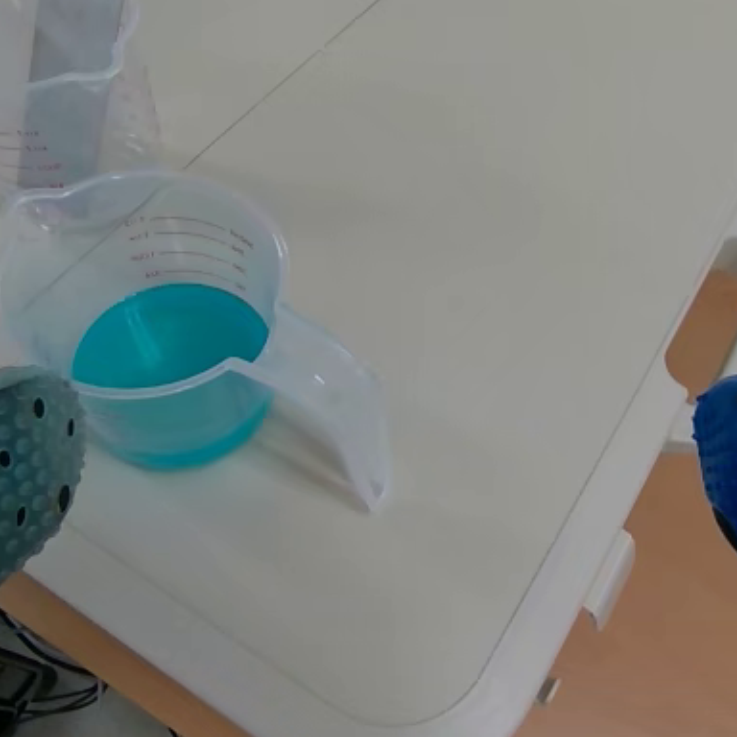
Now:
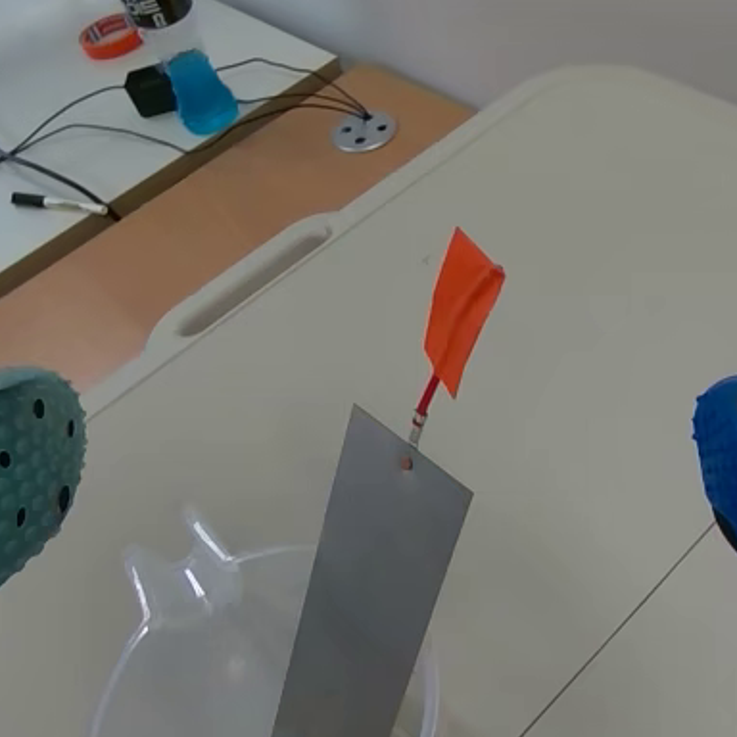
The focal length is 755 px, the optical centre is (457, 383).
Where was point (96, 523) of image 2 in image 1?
out of view
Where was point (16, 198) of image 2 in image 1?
out of view
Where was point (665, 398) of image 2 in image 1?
out of view
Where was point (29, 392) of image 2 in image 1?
on the gripper
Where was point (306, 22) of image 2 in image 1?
out of view
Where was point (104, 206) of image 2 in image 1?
out of view
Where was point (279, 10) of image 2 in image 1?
out of view
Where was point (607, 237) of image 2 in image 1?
out of view
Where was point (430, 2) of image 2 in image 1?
out of view
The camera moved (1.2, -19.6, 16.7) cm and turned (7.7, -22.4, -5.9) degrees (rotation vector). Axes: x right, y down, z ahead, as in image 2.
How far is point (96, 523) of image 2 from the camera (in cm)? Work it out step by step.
In image 1: out of view, so can't triangulate
Estimated depth ≈ 34.0 cm
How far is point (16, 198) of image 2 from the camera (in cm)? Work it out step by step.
In image 1: out of view, so can't triangulate
Estimated depth ≈ 86.6 cm
